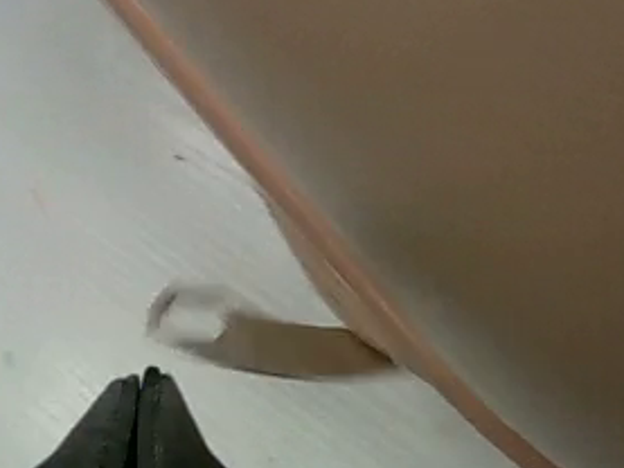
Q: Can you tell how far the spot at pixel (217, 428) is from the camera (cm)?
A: 26.6 centimetres.
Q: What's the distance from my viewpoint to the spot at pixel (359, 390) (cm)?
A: 25.9 centimetres.
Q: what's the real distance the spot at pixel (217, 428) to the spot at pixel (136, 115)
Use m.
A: 0.107 metres.
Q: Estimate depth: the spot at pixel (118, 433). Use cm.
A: 11.2 centimetres.
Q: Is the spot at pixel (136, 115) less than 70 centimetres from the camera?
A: Yes.
